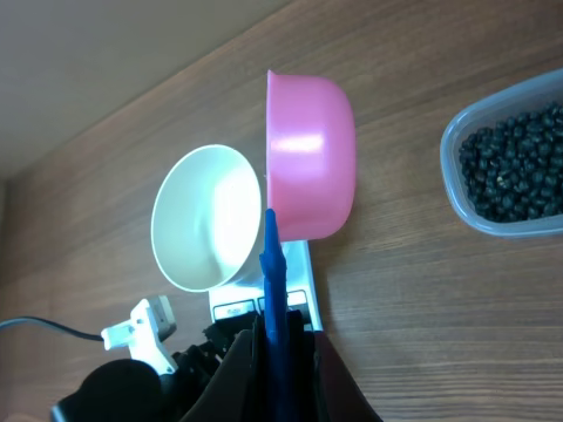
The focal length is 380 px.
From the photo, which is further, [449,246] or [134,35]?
[134,35]

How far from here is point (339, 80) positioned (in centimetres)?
48.4

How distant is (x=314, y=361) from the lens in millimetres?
76

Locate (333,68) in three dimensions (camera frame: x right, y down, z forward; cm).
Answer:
(6.8, -18.5, 49.2)

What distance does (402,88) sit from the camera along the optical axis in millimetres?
434

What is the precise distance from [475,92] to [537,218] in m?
0.160

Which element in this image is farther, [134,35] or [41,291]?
[41,291]

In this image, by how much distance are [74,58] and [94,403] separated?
558 mm

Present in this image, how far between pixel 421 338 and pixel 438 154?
19.0 cm

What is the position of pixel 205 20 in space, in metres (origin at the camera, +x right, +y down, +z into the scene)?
(-0.114, -0.289, 0.574)

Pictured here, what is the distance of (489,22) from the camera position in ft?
1.294

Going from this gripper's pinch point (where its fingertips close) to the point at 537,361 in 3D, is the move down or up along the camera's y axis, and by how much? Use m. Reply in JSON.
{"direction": "down", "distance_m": 0.095}

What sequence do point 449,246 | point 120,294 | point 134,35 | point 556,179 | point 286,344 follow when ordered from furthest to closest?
1. point 120,294
2. point 134,35
3. point 449,246
4. point 556,179
5. point 286,344

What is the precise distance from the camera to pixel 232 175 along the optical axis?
1.581 ft

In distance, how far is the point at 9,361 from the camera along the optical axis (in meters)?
0.810

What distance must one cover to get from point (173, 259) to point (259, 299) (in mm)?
116

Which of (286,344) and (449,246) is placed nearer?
(286,344)

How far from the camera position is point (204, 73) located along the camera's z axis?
0.632 meters

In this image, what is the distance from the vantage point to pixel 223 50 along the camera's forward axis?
2.021 ft

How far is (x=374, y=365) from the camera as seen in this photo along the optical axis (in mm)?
395

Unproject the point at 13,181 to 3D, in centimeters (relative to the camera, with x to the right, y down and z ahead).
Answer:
(-67.9, -7.6, 96.4)

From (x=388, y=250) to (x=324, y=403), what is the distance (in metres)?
0.365

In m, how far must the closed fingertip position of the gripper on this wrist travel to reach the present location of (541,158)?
0.299

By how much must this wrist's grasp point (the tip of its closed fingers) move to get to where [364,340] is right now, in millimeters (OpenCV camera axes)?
(88, 104, 312)

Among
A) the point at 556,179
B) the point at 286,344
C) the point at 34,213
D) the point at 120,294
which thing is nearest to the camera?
the point at 286,344

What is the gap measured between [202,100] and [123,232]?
27.0 centimetres

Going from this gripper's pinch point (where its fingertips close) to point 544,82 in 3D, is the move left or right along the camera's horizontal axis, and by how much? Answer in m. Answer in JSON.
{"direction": "right", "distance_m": 0.205}
